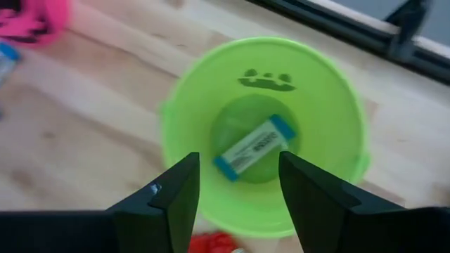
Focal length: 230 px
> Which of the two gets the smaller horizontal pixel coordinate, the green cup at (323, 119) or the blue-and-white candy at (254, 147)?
the blue-and-white candy
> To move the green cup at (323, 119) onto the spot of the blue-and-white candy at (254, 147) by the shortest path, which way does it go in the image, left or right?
left
